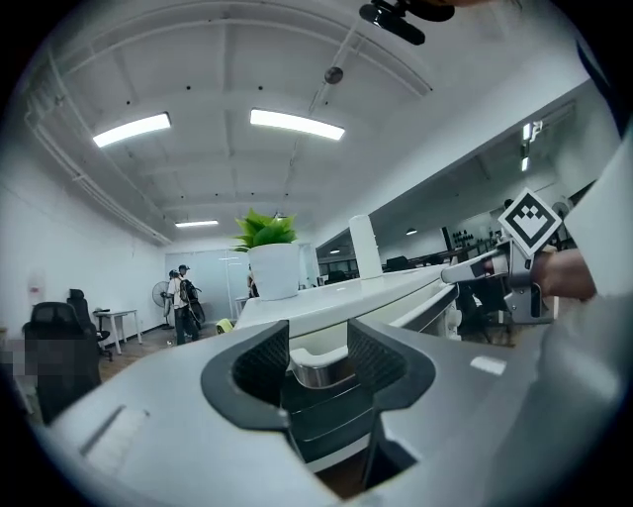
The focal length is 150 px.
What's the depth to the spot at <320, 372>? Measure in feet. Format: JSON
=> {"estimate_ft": 0.3}
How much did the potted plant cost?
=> I can't tell the plant's price from a photo.
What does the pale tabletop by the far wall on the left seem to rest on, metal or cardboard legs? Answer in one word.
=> Metal
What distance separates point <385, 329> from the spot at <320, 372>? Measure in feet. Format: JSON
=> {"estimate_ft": 0.2}
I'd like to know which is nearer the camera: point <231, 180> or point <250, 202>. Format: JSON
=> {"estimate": "point <231, 180>"}
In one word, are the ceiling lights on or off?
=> On
